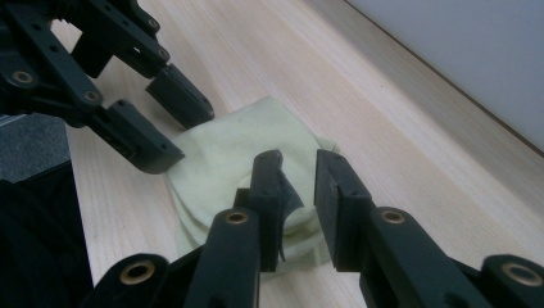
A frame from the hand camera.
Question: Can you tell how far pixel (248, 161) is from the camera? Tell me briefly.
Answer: The estimated depth of pixel (248, 161) from the camera is 15.8 centimetres.

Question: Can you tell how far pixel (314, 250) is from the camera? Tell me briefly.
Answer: The estimated depth of pixel (314, 250) from the camera is 13.1 centimetres.

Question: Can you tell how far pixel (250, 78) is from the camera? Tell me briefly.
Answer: The estimated depth of pixel (250, 78) from the camera is 20.9 centimetres.

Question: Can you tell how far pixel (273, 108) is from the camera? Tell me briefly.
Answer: The estimated depth of pixel (273, 108) from the camera is 17.8 centimetres.

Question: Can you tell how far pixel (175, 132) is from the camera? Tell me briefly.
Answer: The estimated depth of pixel (175, 132) from the camera is 18.8 centimetres.

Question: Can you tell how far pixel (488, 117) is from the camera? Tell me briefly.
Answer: The estimated depth of pixel (488, 117) from the camera is 17.5 centimetres.

